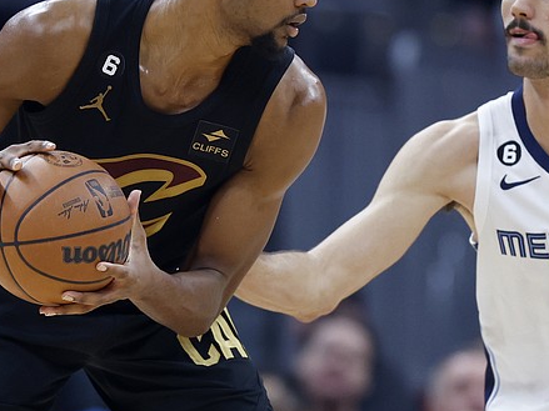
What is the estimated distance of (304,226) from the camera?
19.0 m

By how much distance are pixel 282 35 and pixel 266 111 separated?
31 cm

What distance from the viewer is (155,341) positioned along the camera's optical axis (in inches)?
385

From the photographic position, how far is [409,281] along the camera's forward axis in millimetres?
19330

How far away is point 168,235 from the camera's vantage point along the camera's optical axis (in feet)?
32.3

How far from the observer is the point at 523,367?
10.4 meters

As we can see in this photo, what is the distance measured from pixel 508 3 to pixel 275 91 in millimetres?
1124

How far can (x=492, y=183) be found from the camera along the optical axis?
411 inches

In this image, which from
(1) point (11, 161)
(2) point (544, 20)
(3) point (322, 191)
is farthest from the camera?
(3) point (322, 191)

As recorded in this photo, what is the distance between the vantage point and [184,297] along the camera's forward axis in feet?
30.1

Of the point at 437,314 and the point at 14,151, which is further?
the point at 437,314

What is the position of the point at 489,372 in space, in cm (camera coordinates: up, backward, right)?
(-55, -1070, 71)

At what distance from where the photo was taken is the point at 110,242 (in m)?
8.51

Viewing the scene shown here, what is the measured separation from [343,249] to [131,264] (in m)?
2.14

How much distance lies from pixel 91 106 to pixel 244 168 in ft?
1.98

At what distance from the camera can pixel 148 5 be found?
31.5 feet

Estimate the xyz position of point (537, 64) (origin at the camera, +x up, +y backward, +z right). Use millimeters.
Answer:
(445, -10246, 826)

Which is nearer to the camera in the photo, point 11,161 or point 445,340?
point 11,161

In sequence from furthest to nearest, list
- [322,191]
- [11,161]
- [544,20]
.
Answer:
[322,191]
[544,20]
[11,161]

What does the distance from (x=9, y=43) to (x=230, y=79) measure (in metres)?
0.72

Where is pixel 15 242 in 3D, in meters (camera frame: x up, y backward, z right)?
(-0.10, -8.47, -0.67)

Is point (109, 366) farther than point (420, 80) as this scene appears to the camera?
No

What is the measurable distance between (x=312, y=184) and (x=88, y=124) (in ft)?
31.9
